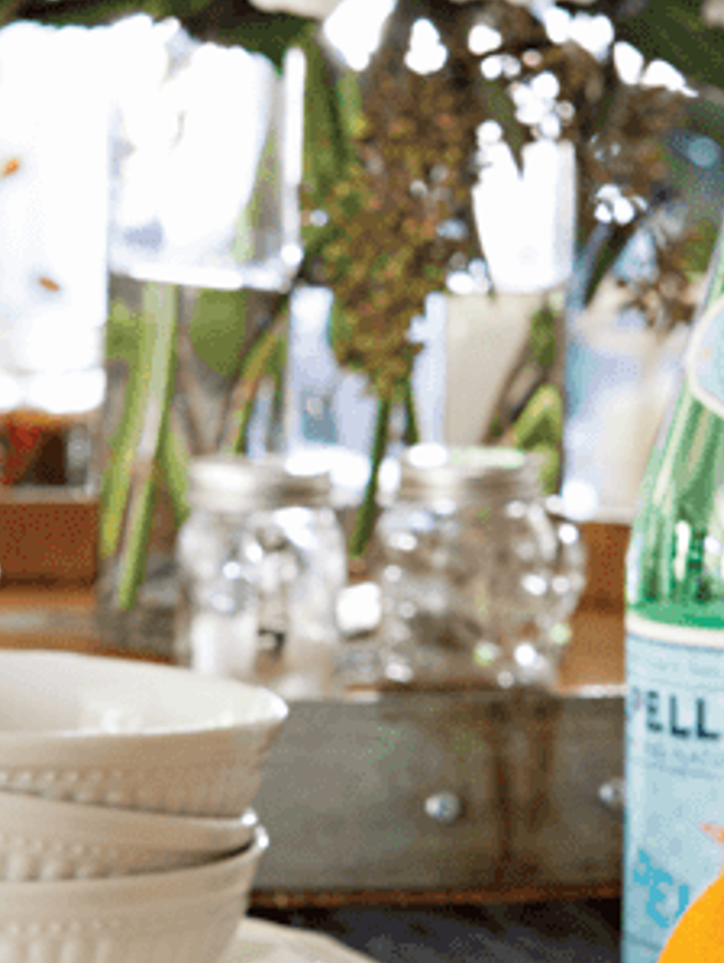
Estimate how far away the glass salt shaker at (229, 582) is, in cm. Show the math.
Edges: (233, 456), (220, 677)
Physical span ≈ 8.7 cm
Span in pixels = sqrt((233 - 220)^2 + (677 - 456)^2) = 221 px
Focal length ≈ 2730 px
Depth = focal length * physical span / span in pixels = 2730 * 8.7 / 221 = 107.5 cm
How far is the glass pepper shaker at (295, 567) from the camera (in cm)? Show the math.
Edges: (301, 472), (301, 696)
Physical span ≈ 8.9 cm
Span in pixels = 696 - 472 = 224 px
Depth = focal length * physical span / span in pixels = 2730 * 8.9 / 224 = 108.5 cm
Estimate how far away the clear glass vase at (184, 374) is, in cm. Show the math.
Edges: (176, 25), (160, 652)
Physical span ≈ 26.2 cm
Span in pixels = sqrt((176 - 160)^2 + (652 - 25)^2) = 627 px
Depth = focal length * physical span / span in pixels = 2730 * 26.2 / 627 = 114.1 cm
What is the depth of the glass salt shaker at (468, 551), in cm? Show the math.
Edges: (480, 446), (480, 685)
Physical span ≈ 9.5 cm
Span in pixels = 685 - 446 = 239 px
Depth = focal length * physical span / span in pixels = 2730 * 9.5 / 239 = 108.5 cm
